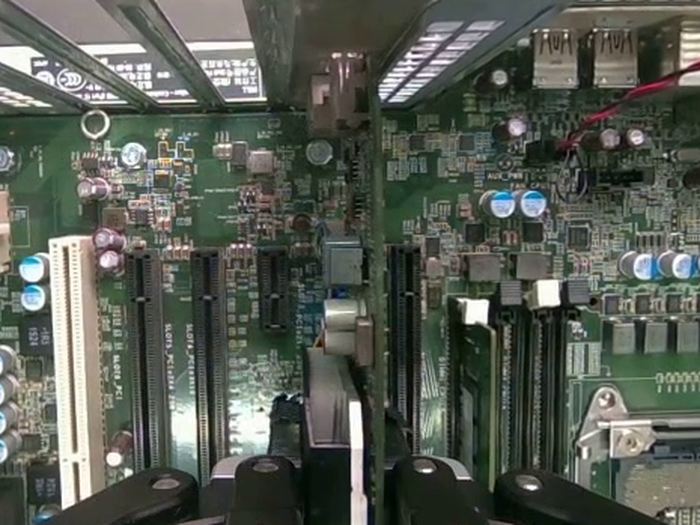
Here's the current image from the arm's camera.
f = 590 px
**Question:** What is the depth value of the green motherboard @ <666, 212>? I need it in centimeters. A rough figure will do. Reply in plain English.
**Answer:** The distance from the camera to the green motherboard @ <666, 212> is 20 centimeters.

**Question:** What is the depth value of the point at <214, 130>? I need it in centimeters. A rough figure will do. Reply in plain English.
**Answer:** The distance from the camera to the point at <214, 130> is 18 centimeters.

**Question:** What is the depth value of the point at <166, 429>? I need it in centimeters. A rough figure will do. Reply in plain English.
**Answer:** The distance from the camera to the point at <166, 429> is 19 centimeters.

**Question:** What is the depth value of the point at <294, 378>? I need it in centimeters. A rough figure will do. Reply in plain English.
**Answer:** The distance from the camera to the point at <294, 378> is 19 centimeters.

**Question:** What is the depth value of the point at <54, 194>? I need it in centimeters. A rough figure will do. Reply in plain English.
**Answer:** The distance from the camera to the point at <54, 194> is 18 centimeters.

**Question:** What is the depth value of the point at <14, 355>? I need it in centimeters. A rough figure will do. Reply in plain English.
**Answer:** The distance from the camera to the point at <14, 355> is 18 centimeters.

